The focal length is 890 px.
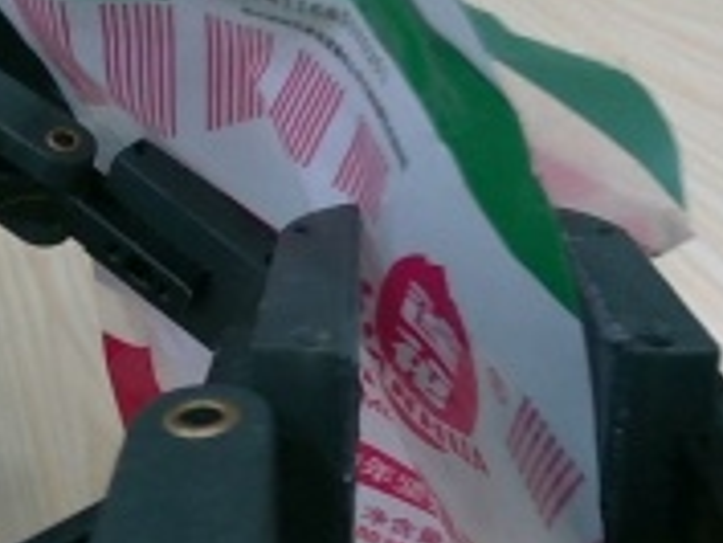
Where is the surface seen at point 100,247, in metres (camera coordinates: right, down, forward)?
(-0.041, -0.004, 0.139)

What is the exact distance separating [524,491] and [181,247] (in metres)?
0.062

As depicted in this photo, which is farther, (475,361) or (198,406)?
(475,361)

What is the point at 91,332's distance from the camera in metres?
0.289

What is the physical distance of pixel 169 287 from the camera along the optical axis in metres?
0.138

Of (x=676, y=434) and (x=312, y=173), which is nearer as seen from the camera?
(x=676, y=434)

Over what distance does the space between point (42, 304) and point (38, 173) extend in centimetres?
18.1

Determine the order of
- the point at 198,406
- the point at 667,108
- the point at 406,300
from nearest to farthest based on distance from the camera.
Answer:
the point at 198,406
the point at 406,300
the point at 667,108

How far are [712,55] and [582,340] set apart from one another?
1.055 feet

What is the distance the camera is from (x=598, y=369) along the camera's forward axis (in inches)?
3.17

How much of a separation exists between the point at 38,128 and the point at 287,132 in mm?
39

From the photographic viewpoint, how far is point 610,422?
3.06 inches

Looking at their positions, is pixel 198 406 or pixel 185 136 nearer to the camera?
pixel 198 406

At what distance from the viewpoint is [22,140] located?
0.130 meters

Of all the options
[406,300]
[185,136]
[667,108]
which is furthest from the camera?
[667,108]

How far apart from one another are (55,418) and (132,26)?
0.174m

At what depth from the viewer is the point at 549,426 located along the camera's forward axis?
9.0cm

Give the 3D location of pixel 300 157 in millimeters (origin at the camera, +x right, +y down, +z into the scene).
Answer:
(-9, -17, 127)

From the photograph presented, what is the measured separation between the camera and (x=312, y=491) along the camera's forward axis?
0.255ft

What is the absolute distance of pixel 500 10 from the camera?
0.402 meters

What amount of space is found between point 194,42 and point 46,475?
171 millimetres

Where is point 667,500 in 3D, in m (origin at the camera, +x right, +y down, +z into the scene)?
(0.027, 0.020, 0.079)

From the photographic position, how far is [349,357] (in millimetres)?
75
